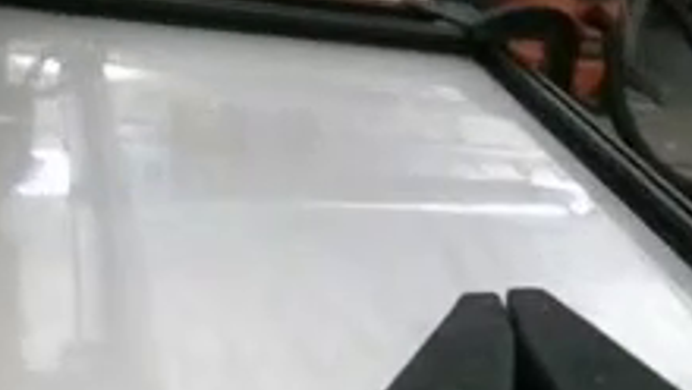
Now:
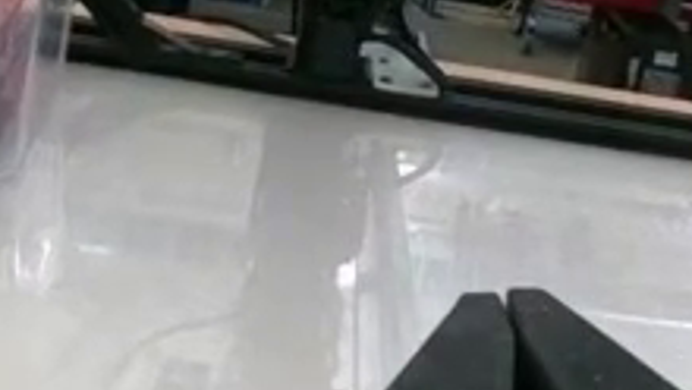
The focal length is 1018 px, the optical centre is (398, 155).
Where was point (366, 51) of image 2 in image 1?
out of view
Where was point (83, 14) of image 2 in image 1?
out of view
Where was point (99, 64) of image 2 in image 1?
out of view
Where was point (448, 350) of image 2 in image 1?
on the gripper
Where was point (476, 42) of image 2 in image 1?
out of view
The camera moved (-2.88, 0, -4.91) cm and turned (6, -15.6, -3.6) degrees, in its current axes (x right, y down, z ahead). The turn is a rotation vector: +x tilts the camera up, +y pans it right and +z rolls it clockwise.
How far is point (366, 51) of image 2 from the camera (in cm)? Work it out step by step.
In image 1: out of view, so can't triangulate
Depth ≈ 77.6 cm
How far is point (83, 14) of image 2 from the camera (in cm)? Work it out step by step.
In image 1: out of view, so can't triangulate
Depth ≈ 74.2 cm
